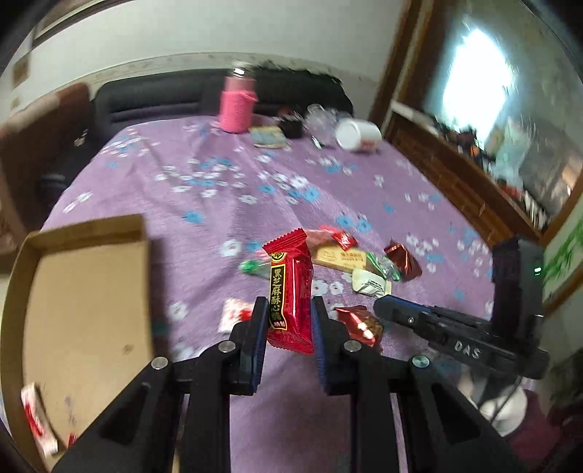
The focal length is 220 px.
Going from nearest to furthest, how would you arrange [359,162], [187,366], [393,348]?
[187,366] < [393,348] < [359,162]

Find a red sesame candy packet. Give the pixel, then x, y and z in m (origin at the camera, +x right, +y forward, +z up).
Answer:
(290,291), at (0.000, 0.120, -0.026)

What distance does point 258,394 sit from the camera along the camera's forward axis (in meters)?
0.159

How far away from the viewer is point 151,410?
0.137 feet

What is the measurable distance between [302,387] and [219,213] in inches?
9.26

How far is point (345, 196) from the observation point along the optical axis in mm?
389

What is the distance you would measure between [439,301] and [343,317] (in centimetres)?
17.5

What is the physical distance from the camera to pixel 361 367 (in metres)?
0.066

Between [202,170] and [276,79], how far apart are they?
4.109 ft

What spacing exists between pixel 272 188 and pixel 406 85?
1.455 m

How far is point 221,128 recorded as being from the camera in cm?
49.9

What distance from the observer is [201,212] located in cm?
29.2

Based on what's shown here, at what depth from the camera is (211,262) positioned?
239 millimetres

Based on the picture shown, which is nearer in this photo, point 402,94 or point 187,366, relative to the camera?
point 187,366

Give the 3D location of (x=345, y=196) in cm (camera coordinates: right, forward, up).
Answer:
(10.2, 38.9, 8.8)

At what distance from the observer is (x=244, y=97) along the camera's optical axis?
0.437 meters

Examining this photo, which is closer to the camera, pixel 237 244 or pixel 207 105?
pixel 237 244

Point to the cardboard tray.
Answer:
(87, 291)

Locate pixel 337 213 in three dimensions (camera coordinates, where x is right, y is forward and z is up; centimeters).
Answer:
(7.6, 34.2, 4.8)
